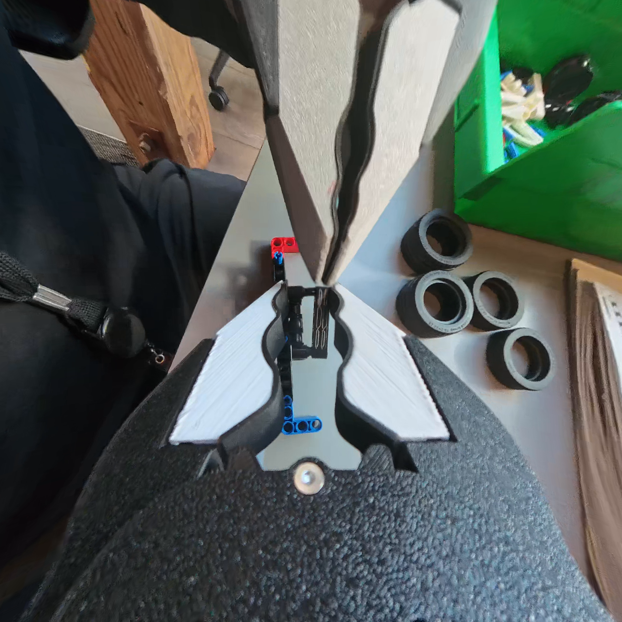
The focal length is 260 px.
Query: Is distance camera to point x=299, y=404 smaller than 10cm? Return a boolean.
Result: False
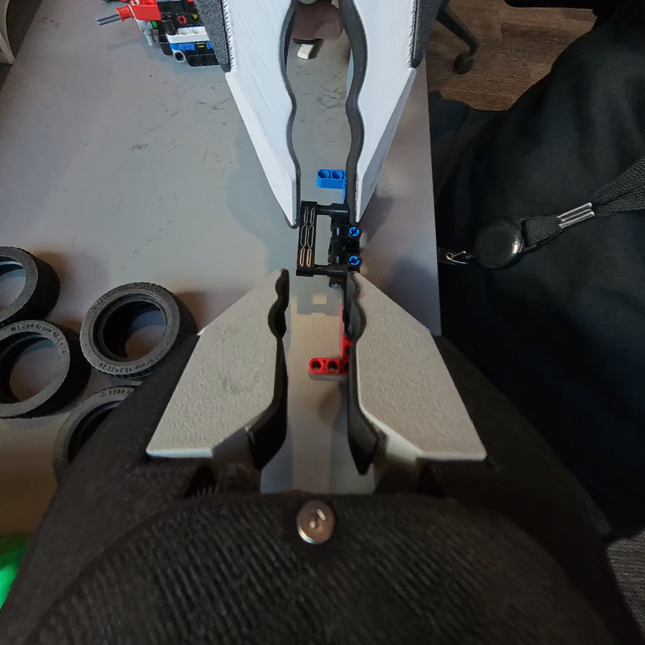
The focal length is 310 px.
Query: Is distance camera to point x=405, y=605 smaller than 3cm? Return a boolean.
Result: False
